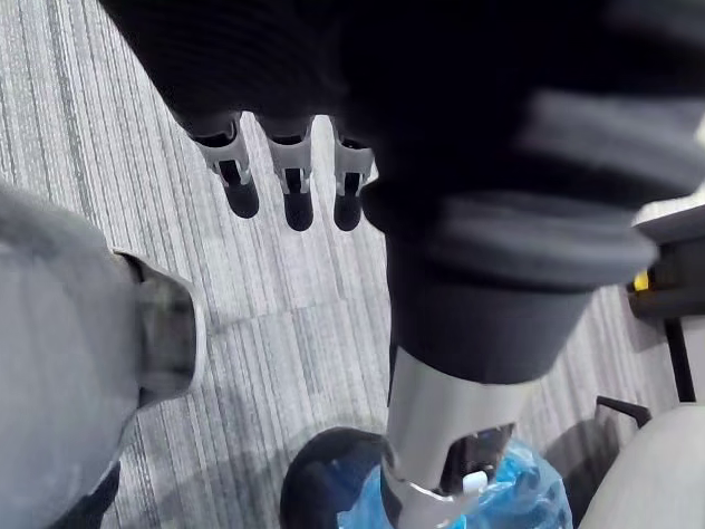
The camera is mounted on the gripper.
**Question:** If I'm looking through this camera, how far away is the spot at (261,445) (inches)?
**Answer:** 15.9 in

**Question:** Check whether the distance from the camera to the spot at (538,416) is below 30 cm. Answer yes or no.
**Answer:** no

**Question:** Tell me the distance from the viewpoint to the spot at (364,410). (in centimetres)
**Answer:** 47.9 cm

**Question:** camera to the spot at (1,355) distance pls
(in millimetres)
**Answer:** 99 mm

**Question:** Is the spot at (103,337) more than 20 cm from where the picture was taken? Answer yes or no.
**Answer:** no

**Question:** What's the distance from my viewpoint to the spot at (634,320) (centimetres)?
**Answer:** 102.6 cm

